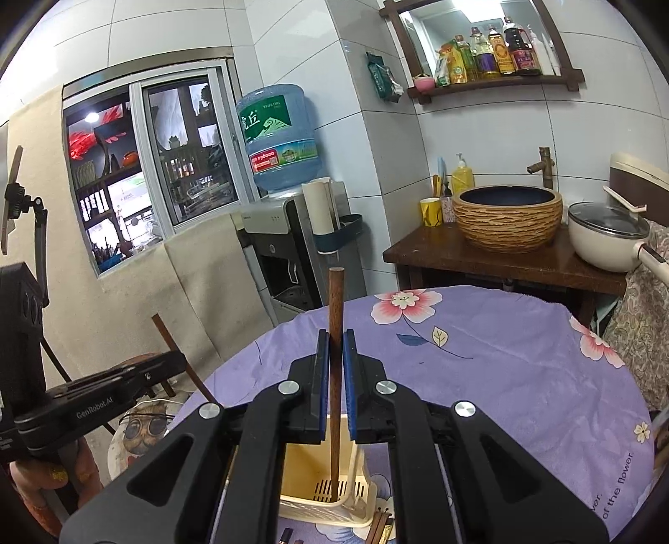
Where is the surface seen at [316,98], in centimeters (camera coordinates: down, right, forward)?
(-64.9, -6.7, 81.9)

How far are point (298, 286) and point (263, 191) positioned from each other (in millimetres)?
459

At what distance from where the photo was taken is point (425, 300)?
530 mm

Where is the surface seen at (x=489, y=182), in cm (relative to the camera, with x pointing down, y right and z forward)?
(-36.6, 64.6, 88.4)

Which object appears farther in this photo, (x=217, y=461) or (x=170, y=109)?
(x=170, y=109)

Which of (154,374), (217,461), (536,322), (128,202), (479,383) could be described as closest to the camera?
(217,461)

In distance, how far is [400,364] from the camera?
15.33 inches

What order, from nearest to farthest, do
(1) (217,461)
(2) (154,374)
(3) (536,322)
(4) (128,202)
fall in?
(1) (217,461) → (2) (154,374) → (3) (536,322) → (4) (128,202)

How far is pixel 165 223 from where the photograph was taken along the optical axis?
0.82 meters

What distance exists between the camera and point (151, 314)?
79.2cm

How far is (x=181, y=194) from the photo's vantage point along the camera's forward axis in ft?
2.94

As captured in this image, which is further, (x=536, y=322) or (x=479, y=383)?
(x=536, y=322)

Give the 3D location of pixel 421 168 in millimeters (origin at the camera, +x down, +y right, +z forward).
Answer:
(-445, 381, 1013)

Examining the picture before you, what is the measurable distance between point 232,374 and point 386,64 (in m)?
1.18

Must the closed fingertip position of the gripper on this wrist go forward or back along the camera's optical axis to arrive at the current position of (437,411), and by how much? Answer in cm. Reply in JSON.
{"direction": "back", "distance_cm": 6.2}

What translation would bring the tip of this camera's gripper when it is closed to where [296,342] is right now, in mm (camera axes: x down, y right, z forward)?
(107, -76, 371)

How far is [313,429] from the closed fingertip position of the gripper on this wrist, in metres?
0.07

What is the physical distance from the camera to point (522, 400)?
242mm

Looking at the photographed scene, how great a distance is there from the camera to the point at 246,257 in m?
1.06

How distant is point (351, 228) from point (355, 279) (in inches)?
10.85

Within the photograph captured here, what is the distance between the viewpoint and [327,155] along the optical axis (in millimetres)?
922

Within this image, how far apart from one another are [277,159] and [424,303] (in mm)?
644

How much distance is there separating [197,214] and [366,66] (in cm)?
88.7

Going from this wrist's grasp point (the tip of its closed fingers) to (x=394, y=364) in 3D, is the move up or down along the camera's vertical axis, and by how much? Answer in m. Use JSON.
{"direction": "down", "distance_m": 0.117}

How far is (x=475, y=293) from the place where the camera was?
498 mm

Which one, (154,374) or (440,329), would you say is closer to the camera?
(154,374)

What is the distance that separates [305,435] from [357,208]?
92.9cm
